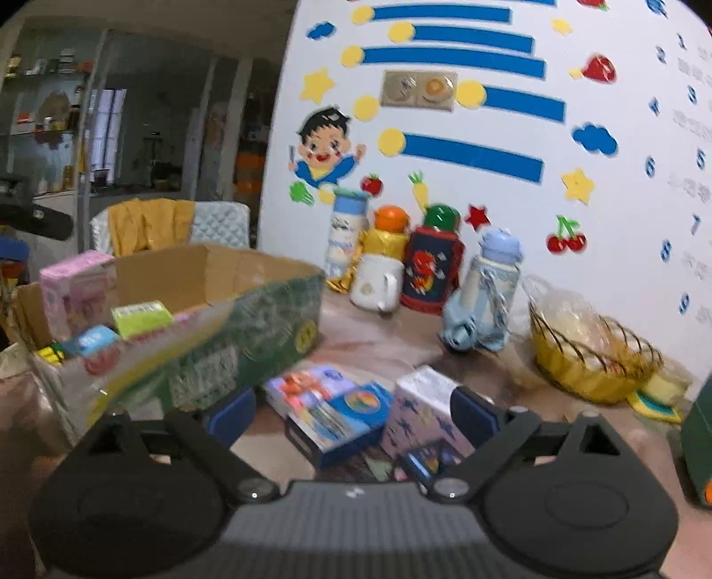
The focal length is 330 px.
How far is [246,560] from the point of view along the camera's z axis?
37mm

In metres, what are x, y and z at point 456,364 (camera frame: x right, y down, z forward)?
(0.140, 0.074, 0.440)

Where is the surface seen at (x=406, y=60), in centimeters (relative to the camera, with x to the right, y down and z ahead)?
(11.4, -56.0, 57.5)

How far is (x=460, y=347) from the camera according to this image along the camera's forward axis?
0.460 metres

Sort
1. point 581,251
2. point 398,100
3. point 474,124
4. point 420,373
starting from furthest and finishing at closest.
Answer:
point 398,100
point 474,124
point 581,251
point 420,373

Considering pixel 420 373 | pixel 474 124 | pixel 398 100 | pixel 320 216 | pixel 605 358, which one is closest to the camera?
pixel 420 373

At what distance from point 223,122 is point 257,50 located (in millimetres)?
769

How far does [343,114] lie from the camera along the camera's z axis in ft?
2.266

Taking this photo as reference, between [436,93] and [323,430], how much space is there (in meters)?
0.663

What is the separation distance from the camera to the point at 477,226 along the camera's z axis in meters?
0.613

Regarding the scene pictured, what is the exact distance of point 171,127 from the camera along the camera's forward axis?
3.306 metres

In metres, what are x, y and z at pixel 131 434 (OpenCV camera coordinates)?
(-0.056, 0.031, 0.065)

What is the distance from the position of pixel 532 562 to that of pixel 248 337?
0.281 m

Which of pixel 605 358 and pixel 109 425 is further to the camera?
pixel 605 358

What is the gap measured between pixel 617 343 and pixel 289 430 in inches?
22.59

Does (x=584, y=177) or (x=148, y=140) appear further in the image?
(x=148, y=140)

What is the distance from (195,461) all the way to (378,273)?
0.503 meters

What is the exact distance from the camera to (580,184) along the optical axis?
1.573ft

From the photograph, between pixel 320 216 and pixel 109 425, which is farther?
pixel 320 216

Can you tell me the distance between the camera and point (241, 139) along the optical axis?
8.739ft

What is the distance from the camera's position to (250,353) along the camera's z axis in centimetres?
29.6

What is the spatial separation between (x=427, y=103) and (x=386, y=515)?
73.0 centimetres

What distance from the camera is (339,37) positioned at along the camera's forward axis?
63.1cm
